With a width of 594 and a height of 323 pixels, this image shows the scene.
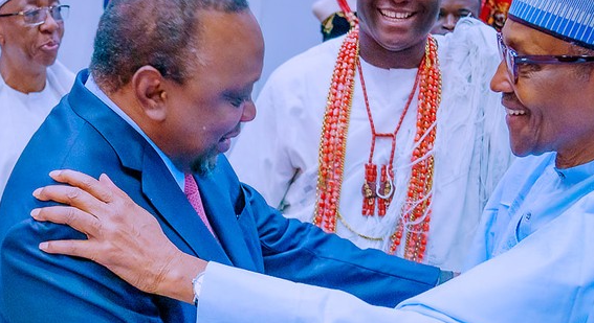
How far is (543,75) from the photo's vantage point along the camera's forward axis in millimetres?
1976

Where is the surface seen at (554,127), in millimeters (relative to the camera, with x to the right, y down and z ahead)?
(605, -81, 2021)

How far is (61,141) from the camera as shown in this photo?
188 cm

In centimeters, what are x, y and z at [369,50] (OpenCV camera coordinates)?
(29, -44, 343)

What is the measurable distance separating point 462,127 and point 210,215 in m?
1.43

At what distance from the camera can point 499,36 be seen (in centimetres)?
222

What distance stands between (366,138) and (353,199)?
240mm

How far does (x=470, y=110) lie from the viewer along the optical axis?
333 cm

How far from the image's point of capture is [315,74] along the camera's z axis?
343 cm

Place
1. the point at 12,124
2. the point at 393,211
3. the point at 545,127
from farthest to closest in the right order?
the point at 12,124 → the point at 393,211 → the point at 545,127

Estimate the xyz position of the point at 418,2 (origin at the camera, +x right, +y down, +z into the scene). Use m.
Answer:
(0.46, -0.61, 3.28)

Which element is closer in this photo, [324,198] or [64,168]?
[64,168]

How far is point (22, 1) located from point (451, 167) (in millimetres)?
2372

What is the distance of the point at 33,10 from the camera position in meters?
4.31

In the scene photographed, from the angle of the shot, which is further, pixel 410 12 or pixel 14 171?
pixel 410 12

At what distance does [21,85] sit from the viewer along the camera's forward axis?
421 centimetres

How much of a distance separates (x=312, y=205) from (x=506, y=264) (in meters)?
1.58

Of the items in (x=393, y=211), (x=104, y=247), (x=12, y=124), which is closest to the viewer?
(x=104, y=247)

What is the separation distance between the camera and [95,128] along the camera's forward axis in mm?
1893

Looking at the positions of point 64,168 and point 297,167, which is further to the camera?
point 297,167

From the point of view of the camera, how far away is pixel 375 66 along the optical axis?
344cm

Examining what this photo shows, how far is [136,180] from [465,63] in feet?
6.11

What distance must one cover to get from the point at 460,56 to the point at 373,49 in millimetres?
350
